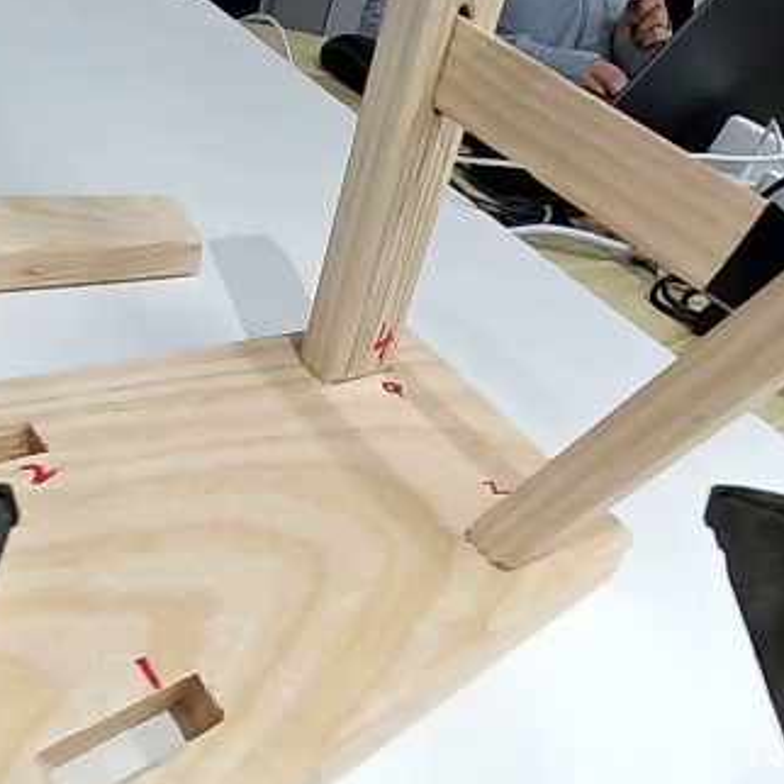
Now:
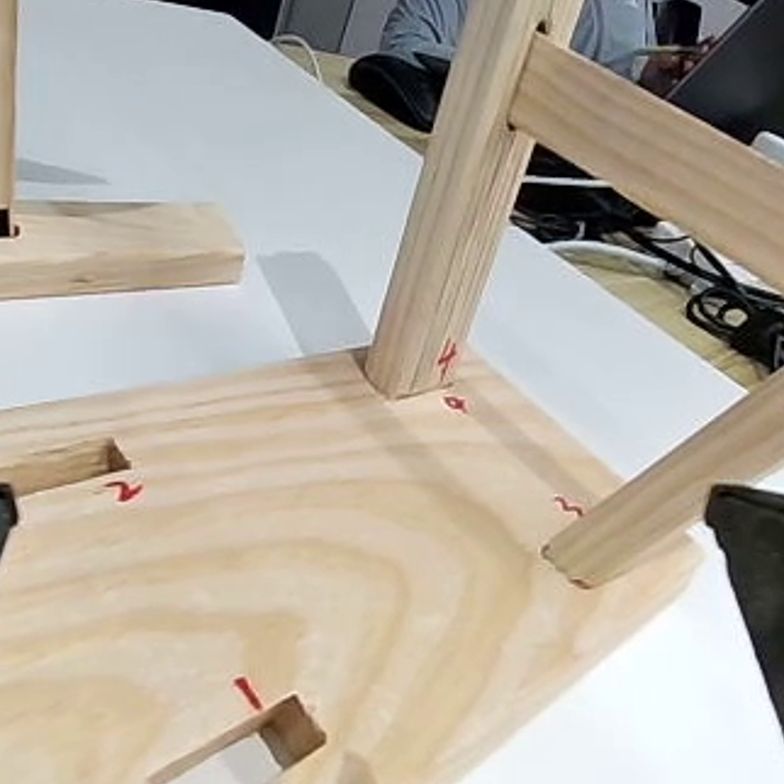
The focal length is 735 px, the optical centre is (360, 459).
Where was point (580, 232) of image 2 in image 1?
[547, 216]
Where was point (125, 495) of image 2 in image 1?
[38, 478]
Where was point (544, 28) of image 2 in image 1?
[467, 12]
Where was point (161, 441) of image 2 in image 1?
[81, 425]
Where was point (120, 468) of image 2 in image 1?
[37, 452]
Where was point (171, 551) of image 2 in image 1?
[83, 533]
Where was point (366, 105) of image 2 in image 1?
[336, 86]
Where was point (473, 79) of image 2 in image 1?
[396, 63]
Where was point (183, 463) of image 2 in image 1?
[103, 447]
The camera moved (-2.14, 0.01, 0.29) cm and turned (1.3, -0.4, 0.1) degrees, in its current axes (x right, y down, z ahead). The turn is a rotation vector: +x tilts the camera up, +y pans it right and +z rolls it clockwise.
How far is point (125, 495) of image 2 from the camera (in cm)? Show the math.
Match in image 1: (38, 478)
Lens distortion: small
Without the rotation = (38, 478) rotated by (-1.3, 0.4, -0.1) degrees = (44, 495)
Shift in x = 44 - 125 = -81 px
Pixels from centre = 44 - 360 = -316 px
Depth = (focal length * move right - pixels from centre * move ahead) / shift = (735 * (-2.14) - (-316) * 0.29) / (-81) = (-1572.9 - (-91.64)) / (-81) = -1481.26 / (-81) = 18.3 cm
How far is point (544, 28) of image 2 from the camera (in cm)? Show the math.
Match in image 1: (467, 12)
Lens distortion: small
Without the rotation = (467, 12) rotated by (-1.3, 0.4, -0.1) degrees = (470, 34)
Shift in x = 470 - 544 = -74 px
Pixels from centre = 470 - 360 = 110 px
Depth = (focal length * move right - pixels from centre * move ahead) / shift = (735 * (-2.14) - 110 * 0.29) / (-74) = (-1572.9 - 31.9) / (-74) = -1604.8 / (-74) = 21.7 cm
